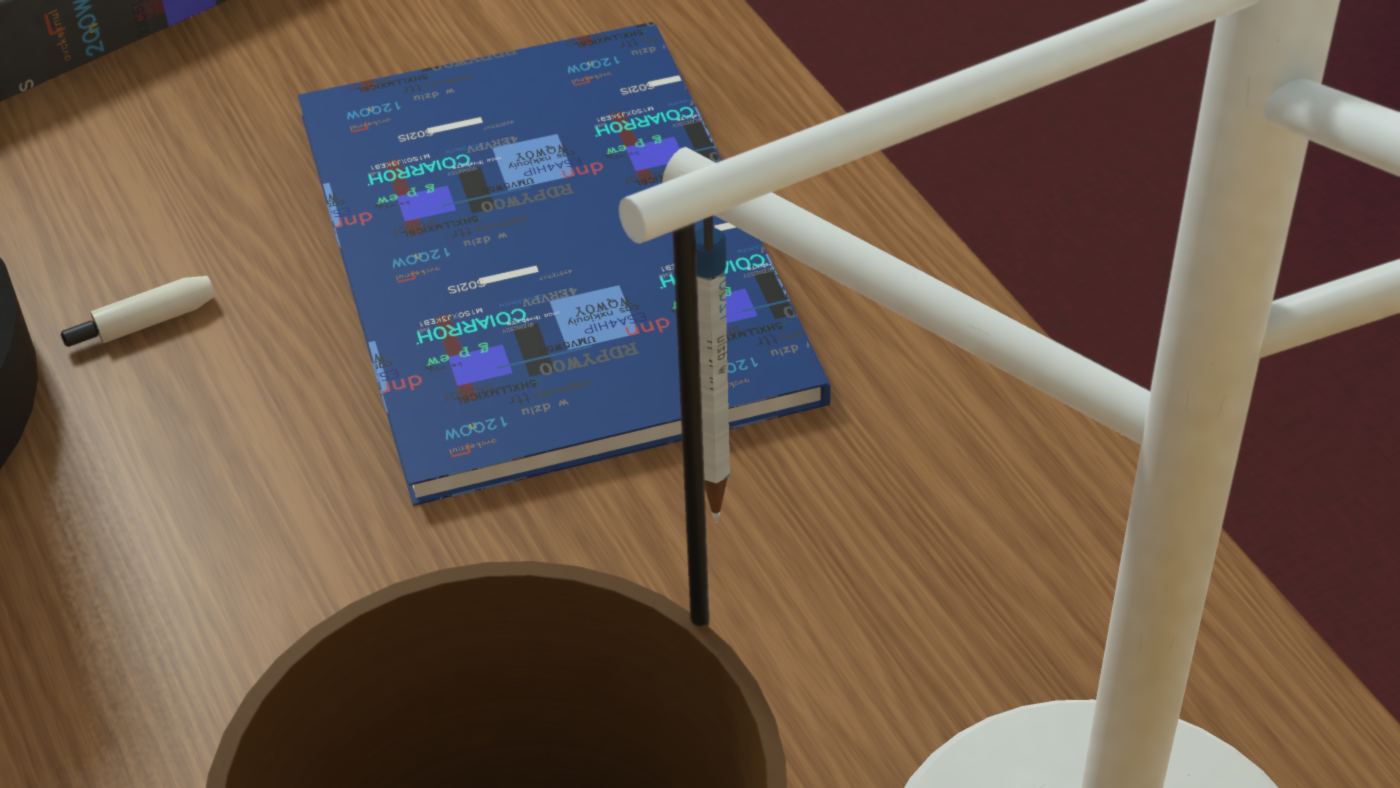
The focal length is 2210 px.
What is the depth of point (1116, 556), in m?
0.626
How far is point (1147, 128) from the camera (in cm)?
220.9
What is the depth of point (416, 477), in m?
0.640
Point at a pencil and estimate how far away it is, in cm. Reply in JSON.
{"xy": [713, 366], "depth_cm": 50.8}
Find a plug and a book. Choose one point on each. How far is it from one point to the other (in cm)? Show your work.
Plug: pixel (142, 311), depth ~ 69.2 cm
Book: pixel (535, 261), depth ~ 70.2 cm
Gap in the image plane ~ 12.3 cm
Depth gap = 70.2 - 69.2 = 1.0 cm
Distance = sqrt(gap in the image plane**2 + depth gap**2) = sqrt(12.3**2 + 1.0**2) = 12.3 cm
